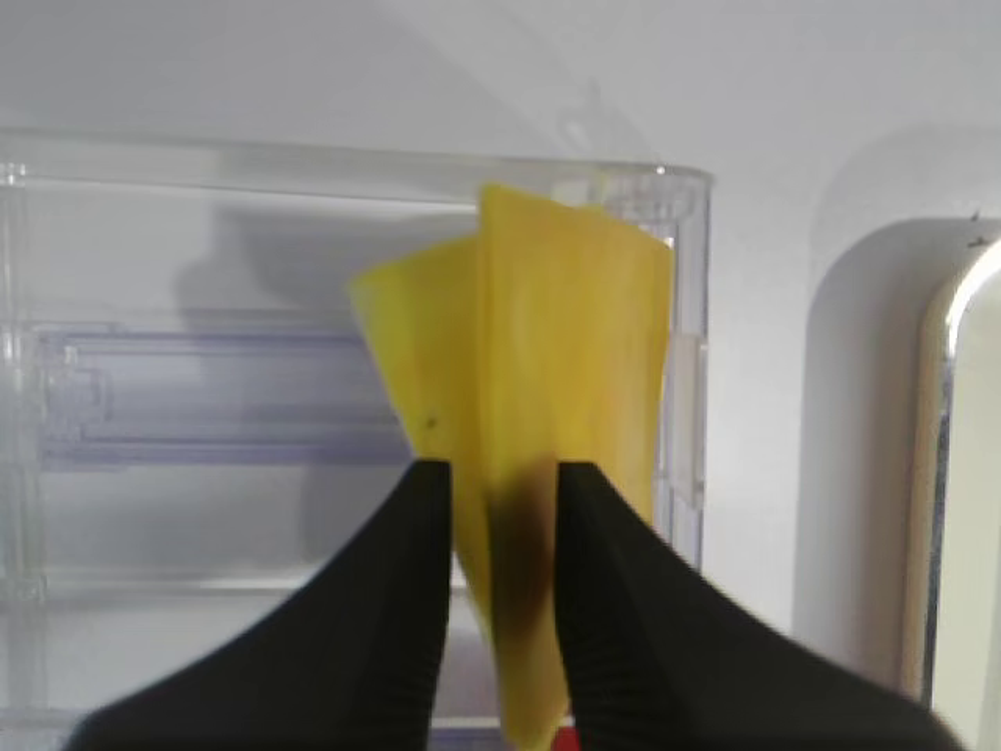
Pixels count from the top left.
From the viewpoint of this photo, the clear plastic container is 8in away.
